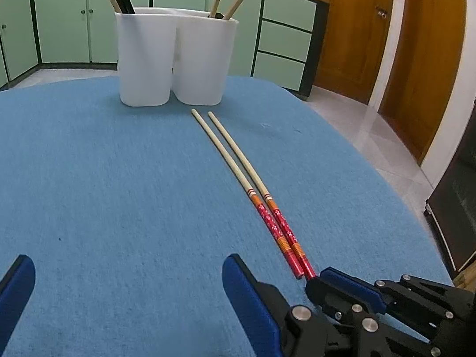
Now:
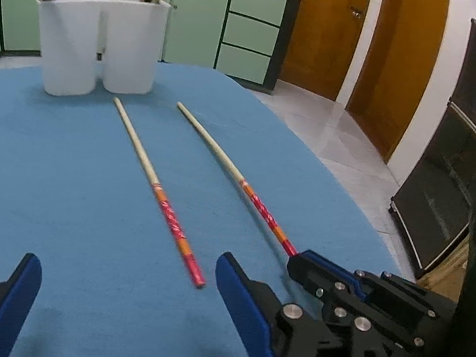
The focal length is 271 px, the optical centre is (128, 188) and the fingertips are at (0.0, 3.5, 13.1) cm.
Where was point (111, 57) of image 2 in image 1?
[184, 70]
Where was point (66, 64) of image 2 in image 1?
[144, 76]
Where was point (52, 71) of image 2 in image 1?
[129, 83]
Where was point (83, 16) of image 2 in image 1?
[160, 30]
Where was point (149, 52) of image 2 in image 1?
[220, 65]
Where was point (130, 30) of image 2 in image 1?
[204, 44]
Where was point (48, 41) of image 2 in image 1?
[127, 53]
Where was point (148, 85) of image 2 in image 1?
[219, 97]
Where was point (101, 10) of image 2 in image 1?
[177, 25]
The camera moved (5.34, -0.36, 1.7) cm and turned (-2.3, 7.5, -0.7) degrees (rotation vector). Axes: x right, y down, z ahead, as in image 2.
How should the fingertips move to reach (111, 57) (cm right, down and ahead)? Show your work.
In image 1: (184, 70)
Lens distortion: too large to triangulate
Depth ≈ 29.8 cm
Right of the camera ≈ -2.1 cm
Down from the camera ≈ -15.8 cm
Offset = (right, down, depth) - fingertips = (-2.1, -15.8, 29.8) - (0.0, 3.5, 13.1) = (-2.1, -19.3, 16.7) cm
Between the fingers? no
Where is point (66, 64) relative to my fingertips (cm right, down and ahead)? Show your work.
In image 1: (144, 76)
Lens distortion: too large to triangulate
Depth ≈ 28.6 cm
Right of the camera ≈ -7.2 cm
Down from the camera ≈ -14.5 cm
Offset = (right, down, depth) - fingertips = (-7.2, -14.5, 28.6) - (0.0, 3.5, 13.1) = (-7.2, -18.0, 15.5) cm
Between the fingers? no
